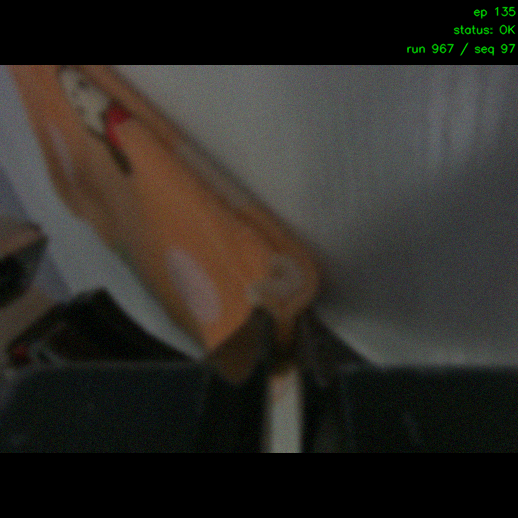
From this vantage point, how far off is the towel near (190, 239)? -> 167 mm
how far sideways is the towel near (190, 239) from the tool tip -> 45 mm left
